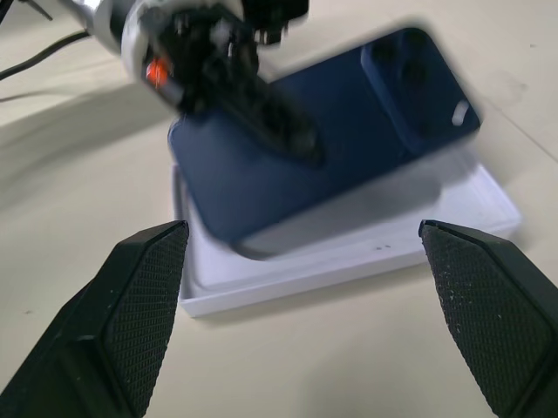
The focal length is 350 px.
The camera sees the spot at pixel 316,306 at a depth of seven inches.
The estimated distance from the spot at pixel 191,171 to the tray at 366,252 is four inches.
The tray at 366,252 sits seven inches from the camera.
The camera's distance to the spot at pixel 191,171 comes out to seven inches.
